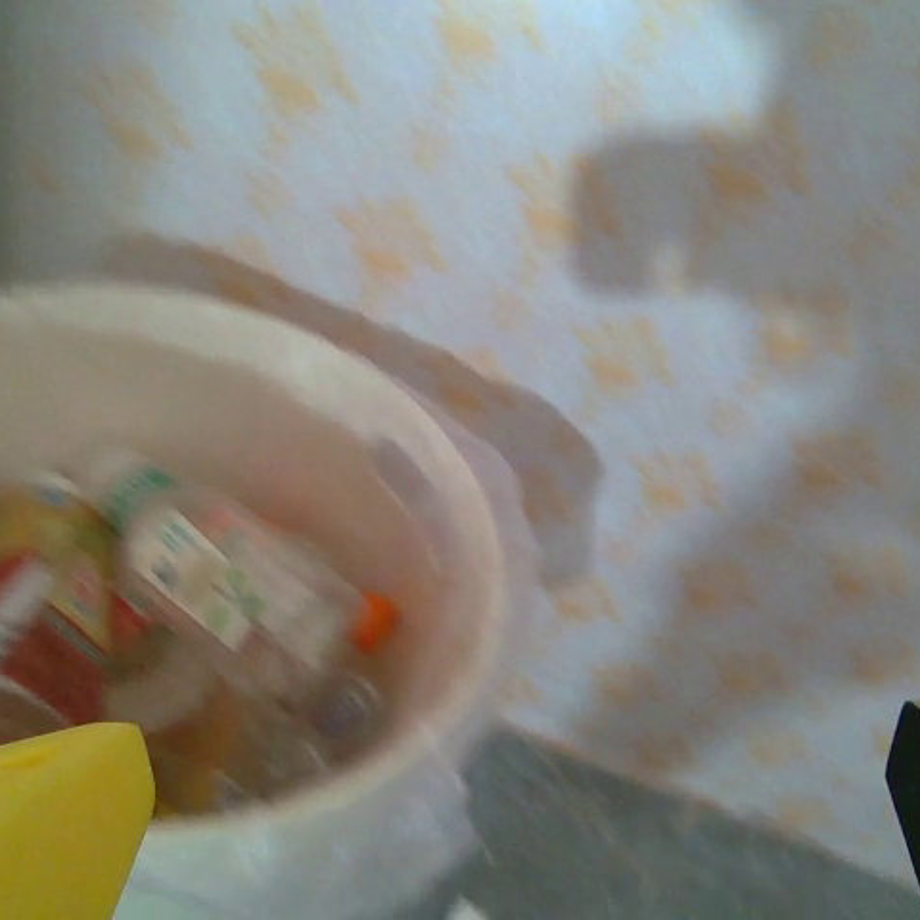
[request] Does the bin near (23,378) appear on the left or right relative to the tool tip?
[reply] left
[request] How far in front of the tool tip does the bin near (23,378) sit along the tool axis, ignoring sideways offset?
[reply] roughly 24.9 centimeters
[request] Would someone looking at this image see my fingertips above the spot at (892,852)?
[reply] yes
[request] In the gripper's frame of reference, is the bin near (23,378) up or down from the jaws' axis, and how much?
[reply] down 4.2 centimeters
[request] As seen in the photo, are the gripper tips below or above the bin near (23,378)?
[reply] below
